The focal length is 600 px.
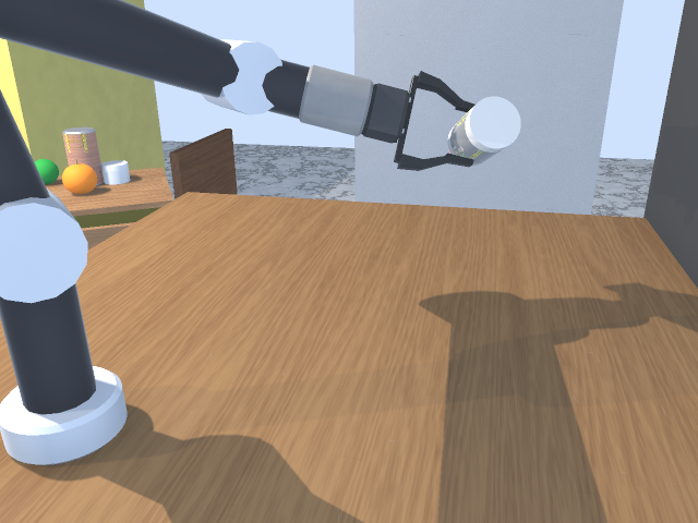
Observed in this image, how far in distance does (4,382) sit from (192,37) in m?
0.359

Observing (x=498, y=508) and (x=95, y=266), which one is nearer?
(x=498, y=508)

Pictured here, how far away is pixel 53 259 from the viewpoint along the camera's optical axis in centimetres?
40.6

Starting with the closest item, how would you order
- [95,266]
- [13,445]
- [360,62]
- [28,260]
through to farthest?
[28,260] < [13,445] < [95,266] < [360,62]

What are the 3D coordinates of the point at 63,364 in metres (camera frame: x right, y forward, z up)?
(-0.212, 0.444, -0.077)

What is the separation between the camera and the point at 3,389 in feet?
1.785

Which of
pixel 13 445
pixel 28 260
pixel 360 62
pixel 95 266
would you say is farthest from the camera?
pixel 360 62

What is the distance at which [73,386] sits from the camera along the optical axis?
455 millimetres

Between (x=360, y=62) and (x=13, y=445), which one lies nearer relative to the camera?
(x=13, y=445)

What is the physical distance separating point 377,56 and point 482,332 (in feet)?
3.097

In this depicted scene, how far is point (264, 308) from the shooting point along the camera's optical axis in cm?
68.9

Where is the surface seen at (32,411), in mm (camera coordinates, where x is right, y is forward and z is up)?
(-241, 454, -114)

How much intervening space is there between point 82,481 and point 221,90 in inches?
14.26

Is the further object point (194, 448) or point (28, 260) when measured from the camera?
point (194, 448)

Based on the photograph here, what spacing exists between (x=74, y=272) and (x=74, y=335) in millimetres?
58

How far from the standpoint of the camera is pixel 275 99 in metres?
0.603

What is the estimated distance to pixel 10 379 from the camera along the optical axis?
55.9 cm

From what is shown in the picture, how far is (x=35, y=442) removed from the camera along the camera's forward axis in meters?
0.439

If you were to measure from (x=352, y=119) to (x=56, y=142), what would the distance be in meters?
1.347

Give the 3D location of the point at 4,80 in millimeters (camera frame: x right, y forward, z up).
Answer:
(-867, 1507, 457)

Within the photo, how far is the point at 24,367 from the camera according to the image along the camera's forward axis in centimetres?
43.8

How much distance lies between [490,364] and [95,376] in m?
0.356

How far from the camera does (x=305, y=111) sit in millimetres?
606
